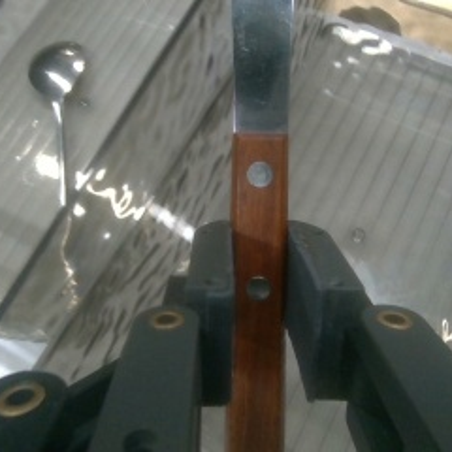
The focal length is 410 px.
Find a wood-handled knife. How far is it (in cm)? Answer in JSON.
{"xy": [247, 419], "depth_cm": 8.8}
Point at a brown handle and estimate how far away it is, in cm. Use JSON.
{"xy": [258, 202], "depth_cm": 8.1}
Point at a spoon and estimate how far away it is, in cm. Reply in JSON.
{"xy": [57, 66], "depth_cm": 26.4}
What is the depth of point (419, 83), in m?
0.242
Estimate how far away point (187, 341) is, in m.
0.061
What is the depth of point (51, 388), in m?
0.057
